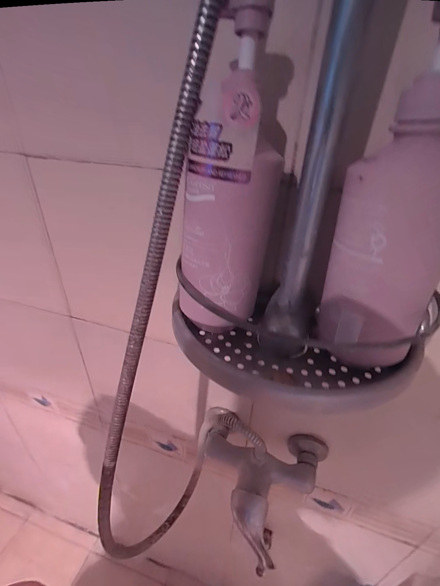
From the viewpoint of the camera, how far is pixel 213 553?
0.955 meters

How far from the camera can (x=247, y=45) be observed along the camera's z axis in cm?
20.0

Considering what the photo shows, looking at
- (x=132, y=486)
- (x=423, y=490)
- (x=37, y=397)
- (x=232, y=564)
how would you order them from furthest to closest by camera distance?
1. (x=232, y=564)
2. (x=132, y=486)
3. (x=37, y=397)
4. (x=423, y=490)

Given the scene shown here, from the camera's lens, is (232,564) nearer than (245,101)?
No

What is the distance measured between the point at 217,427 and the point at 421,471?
1.014 feet

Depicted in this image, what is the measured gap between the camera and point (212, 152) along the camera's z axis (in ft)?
0.656

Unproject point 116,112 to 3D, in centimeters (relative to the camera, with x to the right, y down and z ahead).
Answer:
(-9.3, -16.3, 25.9)

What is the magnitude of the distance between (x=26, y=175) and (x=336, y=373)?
435 mm

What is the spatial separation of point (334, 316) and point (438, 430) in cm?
26.9

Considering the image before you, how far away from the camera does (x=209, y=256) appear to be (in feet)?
0.781

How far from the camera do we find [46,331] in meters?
0.523

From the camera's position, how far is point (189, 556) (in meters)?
0.965

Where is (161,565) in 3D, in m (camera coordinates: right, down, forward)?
(-0.205, 0.958, 0.968)

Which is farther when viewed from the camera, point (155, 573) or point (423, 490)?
point (155, 573)

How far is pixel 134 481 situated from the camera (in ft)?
2.474

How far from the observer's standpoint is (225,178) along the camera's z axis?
0.675 feet

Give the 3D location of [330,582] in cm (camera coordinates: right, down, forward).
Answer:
(33.3, 87.3, 81.9)

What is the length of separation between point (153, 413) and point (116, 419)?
25.8 centimetres

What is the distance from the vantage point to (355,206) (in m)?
0.196

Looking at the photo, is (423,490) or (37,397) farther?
(37,397)

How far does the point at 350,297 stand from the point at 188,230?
0.467ft

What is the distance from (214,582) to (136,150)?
4.233 feet

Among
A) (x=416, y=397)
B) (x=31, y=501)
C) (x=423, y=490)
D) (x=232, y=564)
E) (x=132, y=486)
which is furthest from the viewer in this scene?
(x=31, y=501)
